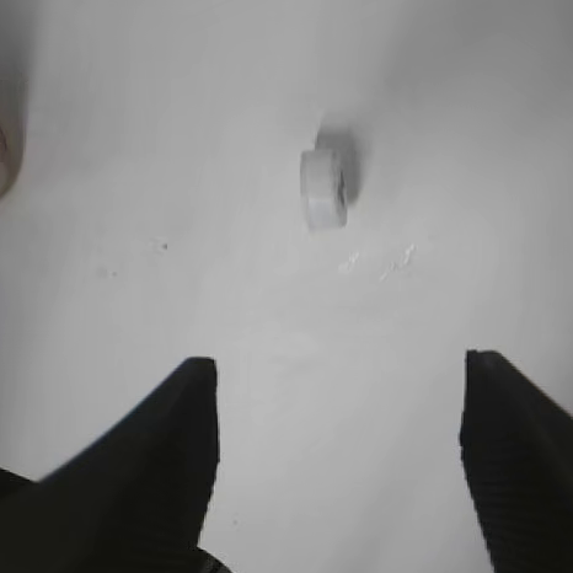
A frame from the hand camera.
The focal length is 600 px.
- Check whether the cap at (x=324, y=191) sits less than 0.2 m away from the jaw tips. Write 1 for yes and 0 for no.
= 1
